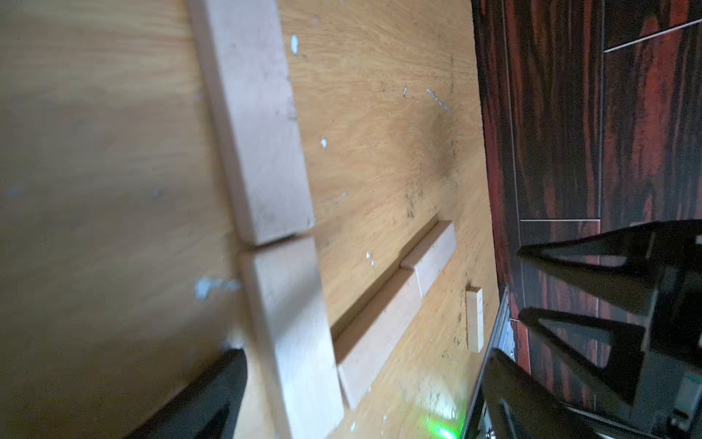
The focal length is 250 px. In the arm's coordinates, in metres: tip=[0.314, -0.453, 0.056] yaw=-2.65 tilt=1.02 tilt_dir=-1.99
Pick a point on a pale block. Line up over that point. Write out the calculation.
Pale block: pixel (279, 269)
Going straight down, the gripper lands at: (313, 344)
Error right in the picture ~ -0.020 m
Error up in the picture ~ 0.033 m
Picture right, in the arm's axes = (cos(yaw), sin(yaw)) = (cos(-2.65), sin(-2.65)) = (-0.882, -0.472)
Picture up, in the arm's axes = (-sin(yaw), cos(yaw)) = (0.472, -0.882)
Move = error right * picture right + error up * picture up = -0.020 * (-0.882, -0.472) + 0.033 * (0.472, -0.882) = (0.033, -0.020) m
New position = tip + move = (0.314, -0.453) + (0.033, -0.020) = (0.347, -0.473) m
Distance to move = sqrt(0.033**2 + (-0.020)**2) = 0.039 m
Lined up already (within 0.02 m)? 0.039 >= 0.02, so no
